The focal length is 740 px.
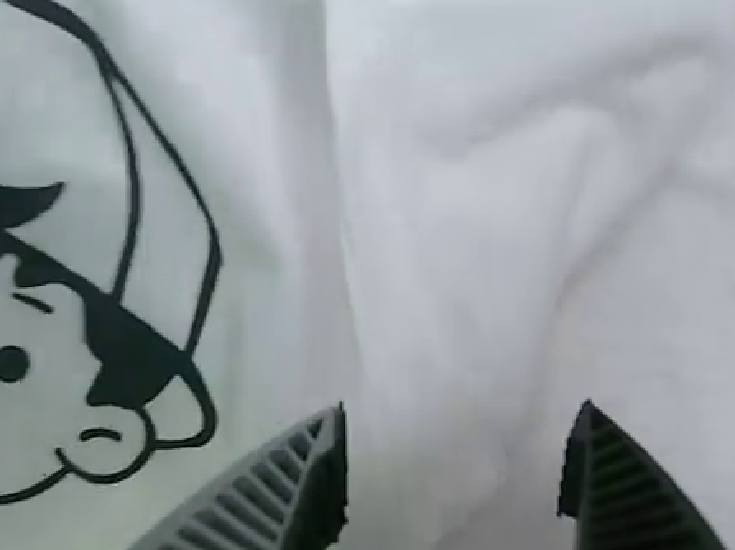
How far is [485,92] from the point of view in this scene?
0.162 meters

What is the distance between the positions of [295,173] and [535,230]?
57 millimetres

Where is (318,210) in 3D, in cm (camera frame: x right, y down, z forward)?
(-1.2, -1.5, 17.4)

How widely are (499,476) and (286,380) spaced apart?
62mm

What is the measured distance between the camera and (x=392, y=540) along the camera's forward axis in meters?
0.205

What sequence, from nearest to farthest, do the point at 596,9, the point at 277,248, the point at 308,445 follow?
the point at 308,445 → the point at 596,9 → the point at 277,248

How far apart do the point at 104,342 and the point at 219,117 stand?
0.066m

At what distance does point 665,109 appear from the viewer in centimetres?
16.2

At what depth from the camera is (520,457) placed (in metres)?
0.194

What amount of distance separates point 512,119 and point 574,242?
1.29 inches

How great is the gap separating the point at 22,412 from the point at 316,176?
0.103 metres

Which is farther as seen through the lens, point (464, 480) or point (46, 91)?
point (464, 480)

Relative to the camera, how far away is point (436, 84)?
0.535 feet

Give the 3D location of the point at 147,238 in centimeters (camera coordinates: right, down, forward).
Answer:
(-5.3, -0.9, 18.0)

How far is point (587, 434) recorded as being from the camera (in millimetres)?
117

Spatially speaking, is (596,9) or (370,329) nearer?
(596,9)

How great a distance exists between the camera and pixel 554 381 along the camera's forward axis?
0.186 metres

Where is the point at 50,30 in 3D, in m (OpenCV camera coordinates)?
(-0.069, -0.053, 0.166)

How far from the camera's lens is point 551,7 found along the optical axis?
0.156 meters

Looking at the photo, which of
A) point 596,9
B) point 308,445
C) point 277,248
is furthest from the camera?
point 277,248

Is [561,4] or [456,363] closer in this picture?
[561,4]

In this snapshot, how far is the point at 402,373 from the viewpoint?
0.610ft
